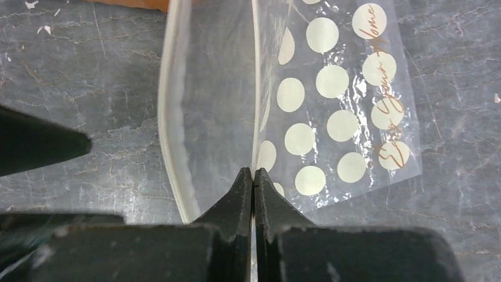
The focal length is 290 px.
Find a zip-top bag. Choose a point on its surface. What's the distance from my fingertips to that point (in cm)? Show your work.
Where the fingertips would meet: pixel (253, 174), depth: about 15.0 cm
Zip-top bag: pixel (335, 81), depth: about 26.9 cm
Ahead = object depth - fingertip depth = 26.9 - 15.0 = 11.9 cm
Right of the fingertips: about 7.5 cm
Down from the fingertips: about -7.3 cm
Distance = sqrt(ahead^2 + right^2 + down^2) = sqrt(11.9^2 + 7.5^2 + (-7.3)^2) = 15.8 cm
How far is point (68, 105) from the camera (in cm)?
25.5
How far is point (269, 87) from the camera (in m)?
0.266
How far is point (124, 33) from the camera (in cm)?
25.8
